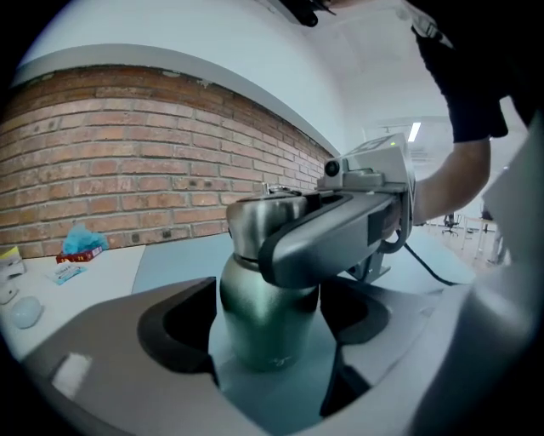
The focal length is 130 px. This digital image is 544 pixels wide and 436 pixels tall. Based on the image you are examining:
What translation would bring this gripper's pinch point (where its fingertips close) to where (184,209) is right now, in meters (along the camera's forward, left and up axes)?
(0.305, 0.317, 0.083)

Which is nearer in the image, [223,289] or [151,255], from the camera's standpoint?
[223,289]

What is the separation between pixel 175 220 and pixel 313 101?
3.764 feet

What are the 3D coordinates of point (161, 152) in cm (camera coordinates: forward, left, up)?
(33.4, 36.7, 22.3)

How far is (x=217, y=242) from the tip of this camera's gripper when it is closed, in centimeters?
37.8

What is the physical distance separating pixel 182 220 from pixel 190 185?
131mm

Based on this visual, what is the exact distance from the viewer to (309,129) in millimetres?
766

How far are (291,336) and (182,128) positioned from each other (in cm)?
61.6

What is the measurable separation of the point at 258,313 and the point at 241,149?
2.047 ft

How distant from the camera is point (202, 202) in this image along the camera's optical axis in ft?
1.507

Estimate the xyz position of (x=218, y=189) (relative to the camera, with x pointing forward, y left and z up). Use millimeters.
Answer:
(497, 210, 117)

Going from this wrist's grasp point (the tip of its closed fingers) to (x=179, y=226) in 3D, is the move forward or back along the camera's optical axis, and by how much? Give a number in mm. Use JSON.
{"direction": "forward", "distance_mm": 298}

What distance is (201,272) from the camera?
0.811ft

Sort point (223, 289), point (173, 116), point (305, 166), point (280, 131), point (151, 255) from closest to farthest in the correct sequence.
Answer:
point (223, 289)
point (151, 255)
point (173, 116)
point (280, 131)
point (305, 166)

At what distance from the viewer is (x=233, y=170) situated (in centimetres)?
53.7

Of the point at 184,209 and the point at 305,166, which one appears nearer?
the point at 184,209

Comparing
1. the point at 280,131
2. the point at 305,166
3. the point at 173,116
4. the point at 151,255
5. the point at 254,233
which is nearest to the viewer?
the point at 254,233

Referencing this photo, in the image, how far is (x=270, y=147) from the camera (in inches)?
26.59

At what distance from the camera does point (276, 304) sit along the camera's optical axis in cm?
7.9

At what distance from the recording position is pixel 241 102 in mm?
508

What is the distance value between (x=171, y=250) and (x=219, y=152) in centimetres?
41.2

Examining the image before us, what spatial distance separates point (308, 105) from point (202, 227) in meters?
1.001

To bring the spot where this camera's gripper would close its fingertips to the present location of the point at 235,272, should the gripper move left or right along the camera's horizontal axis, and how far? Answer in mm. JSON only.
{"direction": "left", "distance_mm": 33}

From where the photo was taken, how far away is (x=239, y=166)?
0.554 m

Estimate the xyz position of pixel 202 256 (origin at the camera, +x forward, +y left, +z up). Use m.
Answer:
(0.320, 0.182, -0.105)

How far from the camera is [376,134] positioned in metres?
1.324

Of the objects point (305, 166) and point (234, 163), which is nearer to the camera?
point (234, 163)
